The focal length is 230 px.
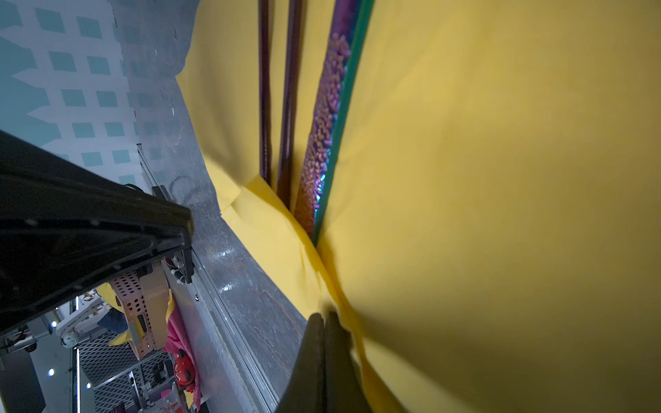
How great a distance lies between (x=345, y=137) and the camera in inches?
2.76

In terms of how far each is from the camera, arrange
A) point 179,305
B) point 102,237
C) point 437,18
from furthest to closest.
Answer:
point 179,305 → point 102,237 → point 437,18

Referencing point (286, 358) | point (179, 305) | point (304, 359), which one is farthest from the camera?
point (179, 305)

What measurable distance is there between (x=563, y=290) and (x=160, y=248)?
137 millimetres

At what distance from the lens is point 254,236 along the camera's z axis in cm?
12.4

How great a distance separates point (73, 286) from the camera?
3.90 inches

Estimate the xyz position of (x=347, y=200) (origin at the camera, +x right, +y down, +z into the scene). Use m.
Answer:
(0.007, 0.001, 0.076)

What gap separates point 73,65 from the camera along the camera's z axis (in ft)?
1.462

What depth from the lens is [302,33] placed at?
0.073 m

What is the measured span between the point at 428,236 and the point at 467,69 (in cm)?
3.6

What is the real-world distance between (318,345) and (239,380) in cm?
23.5

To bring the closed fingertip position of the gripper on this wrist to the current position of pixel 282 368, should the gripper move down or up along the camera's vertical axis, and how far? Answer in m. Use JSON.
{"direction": "down", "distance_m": 0.057}

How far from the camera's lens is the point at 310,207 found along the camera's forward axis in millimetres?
87

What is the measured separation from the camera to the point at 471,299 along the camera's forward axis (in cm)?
5.5

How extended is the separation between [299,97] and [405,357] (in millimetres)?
87

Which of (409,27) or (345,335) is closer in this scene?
(409,27)

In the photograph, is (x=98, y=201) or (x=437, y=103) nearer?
(x=437, y=103)

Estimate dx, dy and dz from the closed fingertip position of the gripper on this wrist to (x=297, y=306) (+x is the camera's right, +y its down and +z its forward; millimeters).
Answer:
(-12, -2, 16)

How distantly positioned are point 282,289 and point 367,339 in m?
0.051

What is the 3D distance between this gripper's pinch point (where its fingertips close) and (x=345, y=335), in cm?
1.4

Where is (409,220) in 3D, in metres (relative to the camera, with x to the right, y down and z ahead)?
(0.023, 0.006, 0.062)

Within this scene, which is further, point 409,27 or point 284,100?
point 284,100

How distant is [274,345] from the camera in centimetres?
15.6

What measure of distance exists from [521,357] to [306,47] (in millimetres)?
93

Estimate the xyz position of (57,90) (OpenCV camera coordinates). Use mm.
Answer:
(-517, -194, 445)

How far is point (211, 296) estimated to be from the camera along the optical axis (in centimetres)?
27.6

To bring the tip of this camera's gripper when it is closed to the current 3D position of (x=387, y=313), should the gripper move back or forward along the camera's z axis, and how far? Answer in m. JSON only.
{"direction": "back", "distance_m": 0.021}
